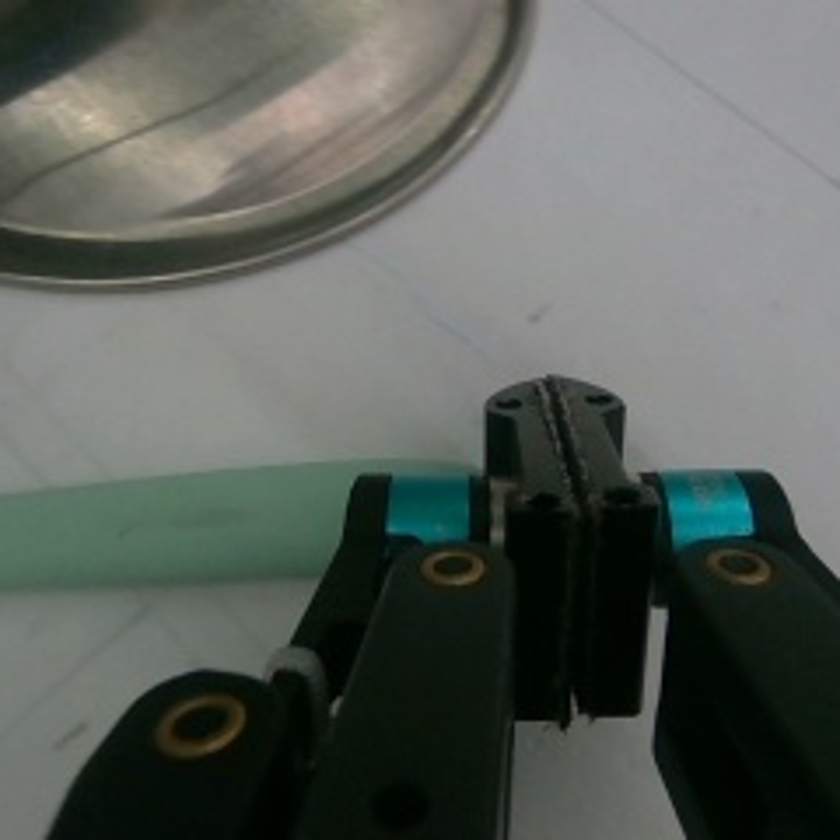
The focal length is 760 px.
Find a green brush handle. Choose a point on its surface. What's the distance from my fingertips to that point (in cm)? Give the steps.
Where the fingertips would meet: at (529, 463), depth: about 11.2 cm
Green brush handle: at (57, 530), depth: about 10.6 cm
Ahead = object depth - fingertip depth = 10.6 - 11.2 = -0.6 cm
Right of the fingertips: about -6.6 cm
Down from the fingertips: about 0.9 cm
Distance = sqrt(ahead^2 + right^2 + down^2) = sqrt((-0.6)^2 + (-6.6)^2 + 0.9^2) = 6.7 cm
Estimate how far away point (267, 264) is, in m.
0.123
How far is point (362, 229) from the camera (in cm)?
12.8
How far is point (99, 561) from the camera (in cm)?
10.4
